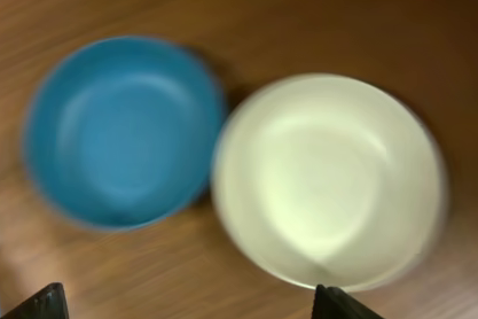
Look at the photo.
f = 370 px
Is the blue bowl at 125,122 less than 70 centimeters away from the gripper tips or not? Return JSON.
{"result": true}
